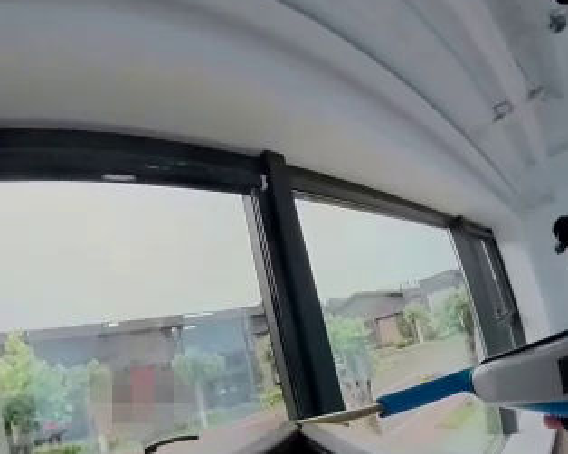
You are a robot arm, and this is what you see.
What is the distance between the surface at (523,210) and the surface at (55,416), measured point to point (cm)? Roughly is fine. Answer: 348 cm.
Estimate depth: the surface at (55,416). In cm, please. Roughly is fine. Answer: 39 cm.
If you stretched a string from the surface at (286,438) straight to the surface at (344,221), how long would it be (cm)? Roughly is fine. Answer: 111 cm.
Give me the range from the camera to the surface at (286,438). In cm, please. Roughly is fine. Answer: 8 cm.
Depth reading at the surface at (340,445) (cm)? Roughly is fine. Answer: 7 cm.
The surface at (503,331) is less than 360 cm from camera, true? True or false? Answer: True.
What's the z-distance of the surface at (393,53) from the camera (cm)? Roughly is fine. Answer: 85 cm.
